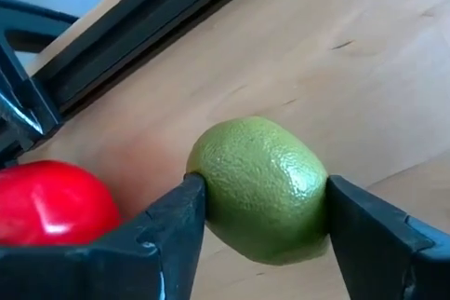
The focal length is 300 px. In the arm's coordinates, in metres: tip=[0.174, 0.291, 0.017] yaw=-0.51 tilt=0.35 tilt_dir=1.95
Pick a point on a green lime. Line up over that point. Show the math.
Green lime: at (261, 193)
Going straight down, the gripper lands at: (268, 187)
Offset right in the picture ≈ 0.001 m
Offset up in the picture ≈ 0.003 m
Picture right, in the arm's axes = (cos(yaw), sin(yaw)) = (cos(-0.51), sin(-0.51)) = (0.873, -0.488)
Picture up, in the arm's axes = (-sin(yaw), cos(yaw)) = (0.488, 0.873)
Move = offset right × picture right + offset up × picture up = 0.001 × (0.873, -0.488) + 0.003 × (0.488, 0.873) = (0.002, 0.002) m
Goal = tip + move = (0.174, 0.291) + (0.002, 0.002) = (0.176, 0.293) m
Length of the move = √(0.002² + 0.002²) = 0.003 m
Lined up before moving (within 0.02 m)? 0.003 < 0.02, so yes
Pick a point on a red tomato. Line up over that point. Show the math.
Red tomato: at (34, 201)
Going straight down, the gripper lands at: (268, 187)
Offset right in the picture ≈ -0.086 m
Offset up in the picture ≈ -0.006 m
Picture right, in the arm's axes = (cos(yaw), sin(yaw)) = (cos(-0.51), sin(-0.51)) = (0.873, -0.488)
Picture up, in the arm's axes = (-sin(yaw), cos(yaw)) = (0.488, 0.873)
Move = offset right × picture right + offset up × picture up = -0.086 × (0.873, -0.488) + (-0.006) × (0.488, 0.873) = (-0.078, 0.037) m
Goal = tip + move = (0.174, 0.291) + (-0.078, 0.037) = (0.096, 0.328) m
Length of the move = √((-0.078)² + 0.037²) = 0.086 m
Lined up before moving (within 0.02 m)? 0.086 ≥ 0.02, so no
